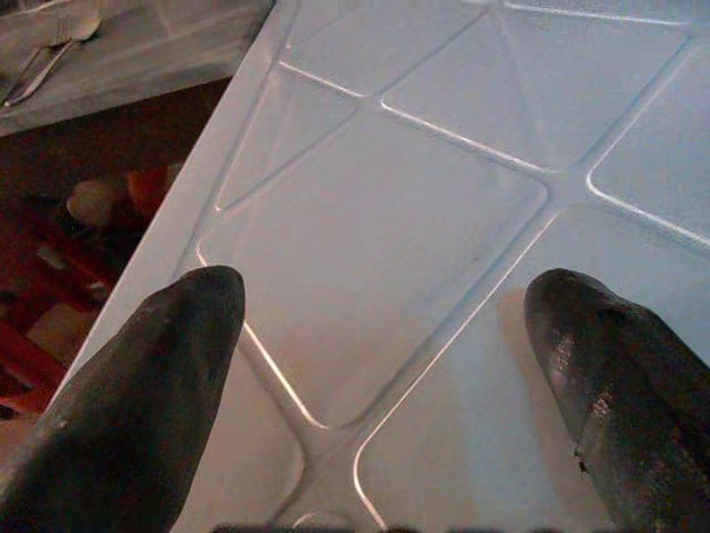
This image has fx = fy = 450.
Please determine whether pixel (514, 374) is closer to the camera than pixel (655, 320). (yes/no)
No.
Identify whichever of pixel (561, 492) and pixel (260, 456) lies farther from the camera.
pixel (260, 456)
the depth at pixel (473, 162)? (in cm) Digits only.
16.1
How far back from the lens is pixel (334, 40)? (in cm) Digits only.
27.3
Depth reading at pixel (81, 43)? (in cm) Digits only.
44.2
